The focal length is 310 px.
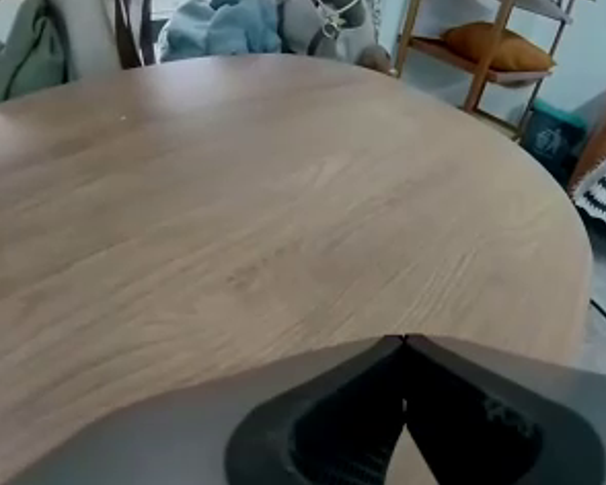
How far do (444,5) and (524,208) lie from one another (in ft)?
2.852

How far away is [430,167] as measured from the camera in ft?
0.824

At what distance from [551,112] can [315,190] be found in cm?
138.5

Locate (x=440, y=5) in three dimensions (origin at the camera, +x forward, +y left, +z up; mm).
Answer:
(688, -369, 705)

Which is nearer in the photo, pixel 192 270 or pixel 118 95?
pixel 192 270

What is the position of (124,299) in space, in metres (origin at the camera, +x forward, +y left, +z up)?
(0.153, 0.088, -0.029)

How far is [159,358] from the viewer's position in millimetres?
136

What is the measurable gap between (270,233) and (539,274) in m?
0.180

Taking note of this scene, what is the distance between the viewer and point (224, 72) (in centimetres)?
35.6

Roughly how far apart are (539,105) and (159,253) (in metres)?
1.489

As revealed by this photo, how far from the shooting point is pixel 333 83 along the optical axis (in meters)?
0.367

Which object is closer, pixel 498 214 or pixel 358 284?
pixel 358 284

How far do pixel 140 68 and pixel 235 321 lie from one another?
1.188ft

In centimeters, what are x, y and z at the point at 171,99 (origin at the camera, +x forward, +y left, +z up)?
(29.6, 13.8, 13.6)

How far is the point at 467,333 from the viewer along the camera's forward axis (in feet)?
0.477

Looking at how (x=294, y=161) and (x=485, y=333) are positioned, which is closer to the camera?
(x=485, y=333)

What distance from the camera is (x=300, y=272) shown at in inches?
6.71

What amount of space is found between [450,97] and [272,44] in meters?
0.945

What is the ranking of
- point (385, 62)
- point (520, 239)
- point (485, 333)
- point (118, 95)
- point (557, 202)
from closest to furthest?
1. point (485, 333)
2. point (520, 239)
3. point (557, 202)
4. point (118, 95)
5. point (385, 62)

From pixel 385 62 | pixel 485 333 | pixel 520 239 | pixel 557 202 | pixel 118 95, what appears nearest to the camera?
pixel 485 333

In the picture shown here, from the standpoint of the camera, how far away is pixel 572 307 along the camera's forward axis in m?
0.152

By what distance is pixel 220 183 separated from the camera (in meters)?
0.215

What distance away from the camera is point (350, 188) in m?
0.222
